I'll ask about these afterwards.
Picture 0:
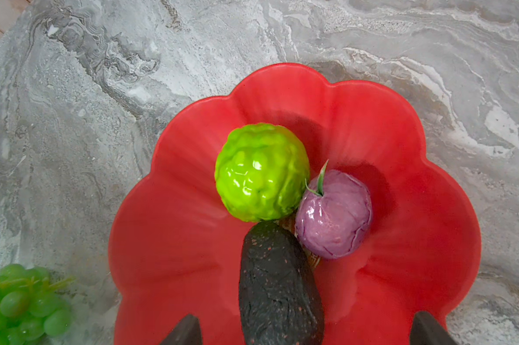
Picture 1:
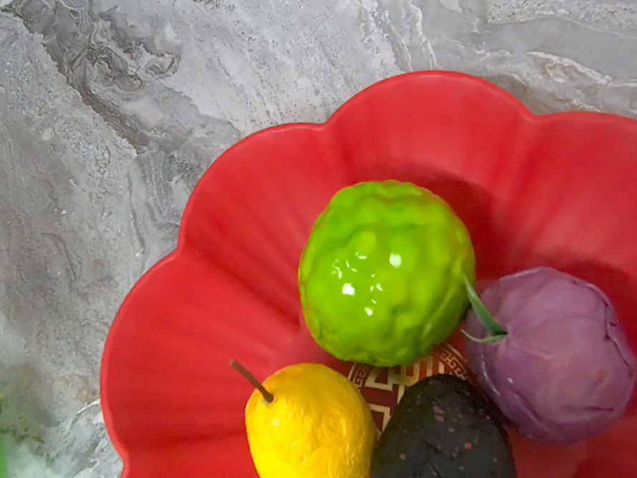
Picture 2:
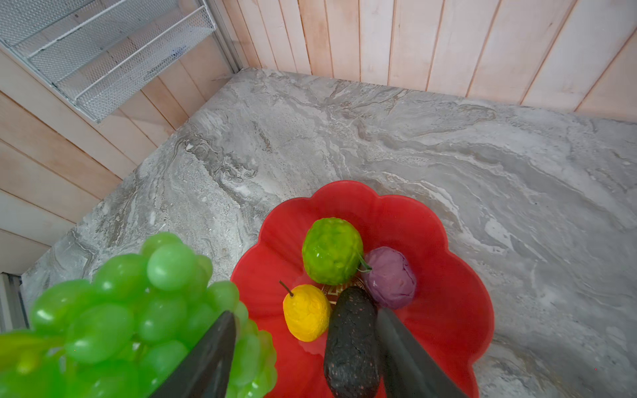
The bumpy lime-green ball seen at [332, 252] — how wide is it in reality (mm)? A grasp on the bumpy lime-green ball seen at [332, 252] requires a jaw opening of about 68 millimetres.
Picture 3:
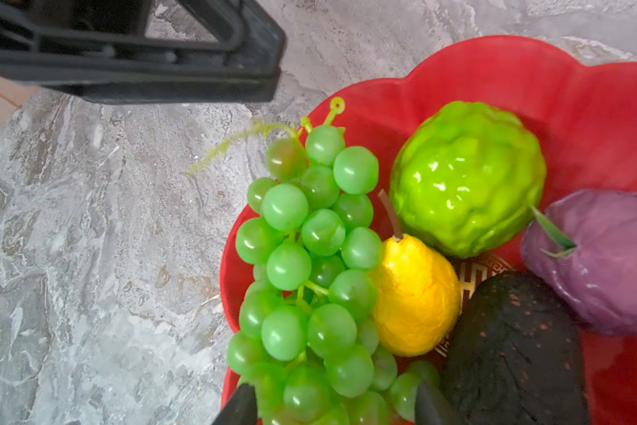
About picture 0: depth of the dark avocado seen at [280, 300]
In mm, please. The dark avocado seen at [280, 300] is at a depth of 177 millimetres.
